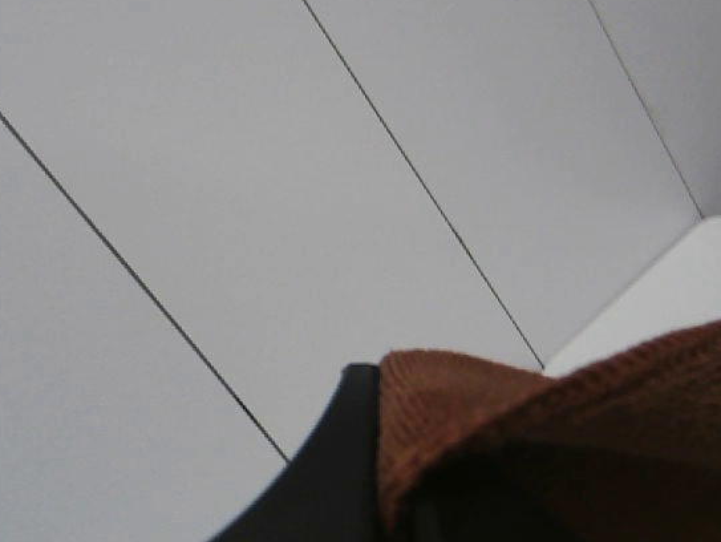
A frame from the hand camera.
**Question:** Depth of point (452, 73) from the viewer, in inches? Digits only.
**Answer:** 33.6

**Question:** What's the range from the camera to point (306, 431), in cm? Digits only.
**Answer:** 84.1

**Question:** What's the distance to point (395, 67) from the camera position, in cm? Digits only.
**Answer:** 82.4

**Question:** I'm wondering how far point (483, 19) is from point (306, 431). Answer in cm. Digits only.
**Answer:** 58.5

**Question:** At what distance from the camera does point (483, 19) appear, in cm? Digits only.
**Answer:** 85.7

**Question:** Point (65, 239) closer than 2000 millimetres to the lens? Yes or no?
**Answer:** yes

